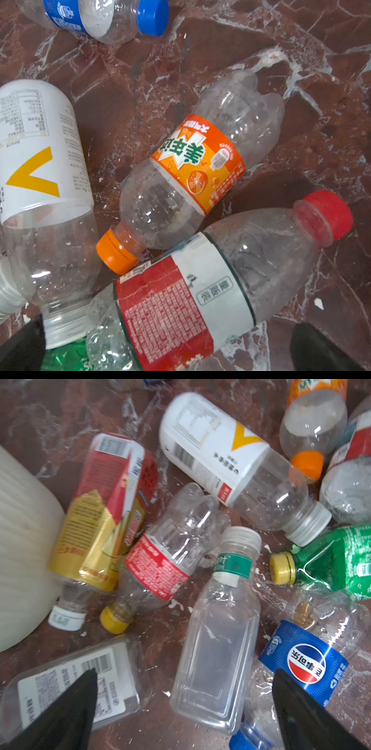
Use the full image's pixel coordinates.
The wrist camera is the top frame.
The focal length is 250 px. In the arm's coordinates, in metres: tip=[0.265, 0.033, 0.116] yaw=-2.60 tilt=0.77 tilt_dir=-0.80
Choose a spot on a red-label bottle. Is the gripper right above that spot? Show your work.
Red-label bottle: pixel (187, 304)
Spot straight below the gripper: (177, 314)
Error right in the picture ≈ 0.005 m
Error up in the picture ≈ 0.005 m
Picture right, in the arm's axes = (cos(yaw), sin(yaw)) = (cos(-2.60), sin(-2.60)) = (-0.857, -0.516)
Picture up, in the arm's axes = (-sin(yaw), cos(yaw)) = (0.516, -0.857)
Move = error right × picture right + error up × picture up = 0.005 × (-0.857, -0.516) + 0.005 × (0.516, -0.857) = (-0.002, -0.007) m
Goal = tip + move = (0.265, 0.033) + (-0.002, -0.007) = (0.263, 0.026) m
Distance to move = √((-0.002)² + (-0.007)²) = 0.007 m
Lined up (within 0.02 m)? 0.007 < 0.02, so yes
